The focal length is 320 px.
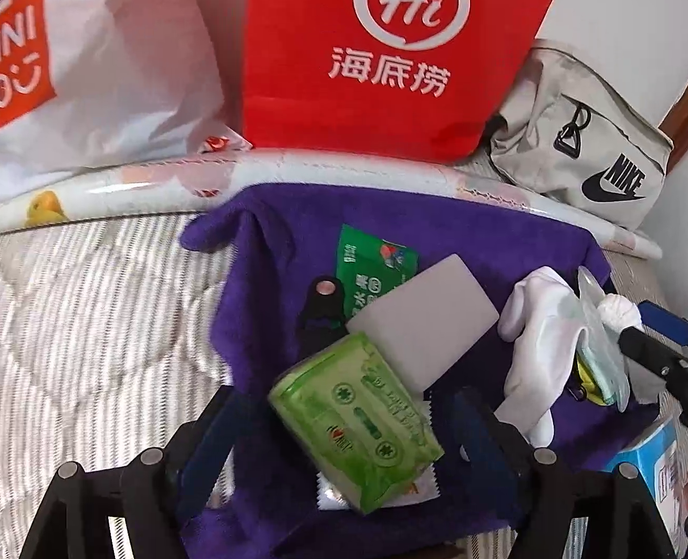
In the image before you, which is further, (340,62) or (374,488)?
(340,62)

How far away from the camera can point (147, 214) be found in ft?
0.688

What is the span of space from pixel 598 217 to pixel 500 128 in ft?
0.537

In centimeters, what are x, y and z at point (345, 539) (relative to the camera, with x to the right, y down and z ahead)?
(0.0, 11.4, 10.9)

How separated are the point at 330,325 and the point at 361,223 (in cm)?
7.6

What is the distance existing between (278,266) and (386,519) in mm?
156

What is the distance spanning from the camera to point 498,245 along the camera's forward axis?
24.4 centimetres

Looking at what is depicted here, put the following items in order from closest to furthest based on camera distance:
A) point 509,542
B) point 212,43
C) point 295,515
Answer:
1. point 295,515
2. point 509,542
3. point 212,43

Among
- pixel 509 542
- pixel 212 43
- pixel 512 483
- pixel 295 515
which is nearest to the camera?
pixel 512 483

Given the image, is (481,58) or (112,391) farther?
(481,58)

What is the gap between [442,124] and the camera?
0.858ft

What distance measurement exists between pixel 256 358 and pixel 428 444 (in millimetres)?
89

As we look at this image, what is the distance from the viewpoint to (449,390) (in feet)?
0.587

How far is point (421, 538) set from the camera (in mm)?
106

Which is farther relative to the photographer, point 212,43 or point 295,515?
point 212,43

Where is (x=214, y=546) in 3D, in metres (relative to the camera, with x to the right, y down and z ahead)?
(-0.056, 0.111, 0.093)

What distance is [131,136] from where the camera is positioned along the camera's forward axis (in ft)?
0.565

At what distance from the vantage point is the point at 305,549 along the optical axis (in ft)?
0.317

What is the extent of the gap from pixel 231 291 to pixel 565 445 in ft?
0.809

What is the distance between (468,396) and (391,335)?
57 millimetres

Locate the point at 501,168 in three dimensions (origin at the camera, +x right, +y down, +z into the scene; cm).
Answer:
(17.7, -13.0, 32.0)

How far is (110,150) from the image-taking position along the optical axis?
6.65 inches

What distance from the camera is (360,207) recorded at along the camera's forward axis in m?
0.214
